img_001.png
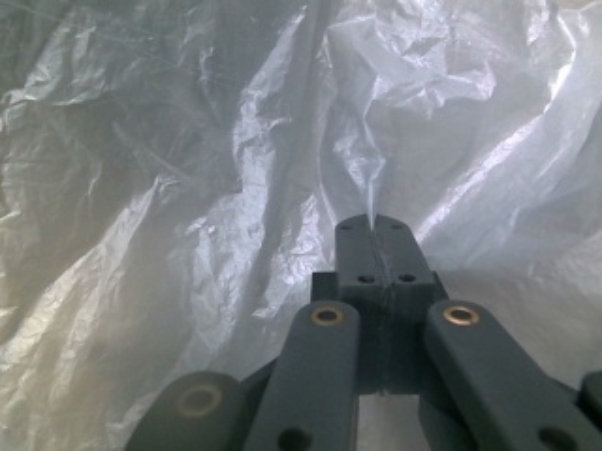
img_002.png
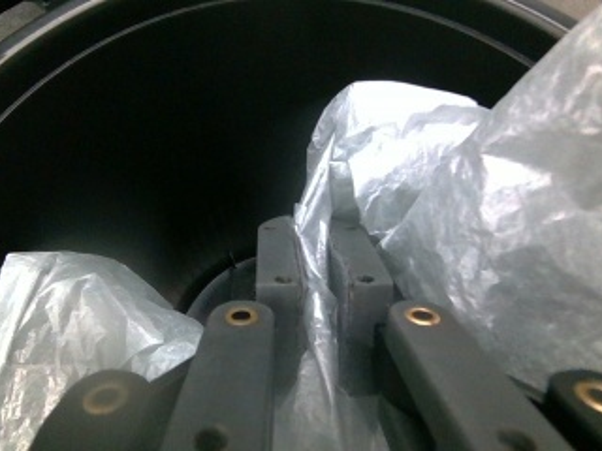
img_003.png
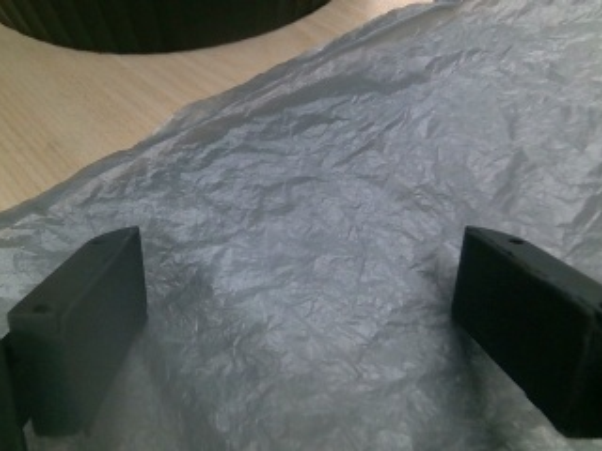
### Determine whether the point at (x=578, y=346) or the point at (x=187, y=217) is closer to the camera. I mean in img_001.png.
the point at (x=578, y=346)

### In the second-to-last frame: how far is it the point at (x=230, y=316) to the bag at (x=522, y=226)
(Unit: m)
0.065 meters

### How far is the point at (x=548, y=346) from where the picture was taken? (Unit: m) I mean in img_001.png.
0.140 meters

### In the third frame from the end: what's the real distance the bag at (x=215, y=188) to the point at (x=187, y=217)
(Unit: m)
0.018 meters

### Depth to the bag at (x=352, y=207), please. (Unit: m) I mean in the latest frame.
0.124 meters

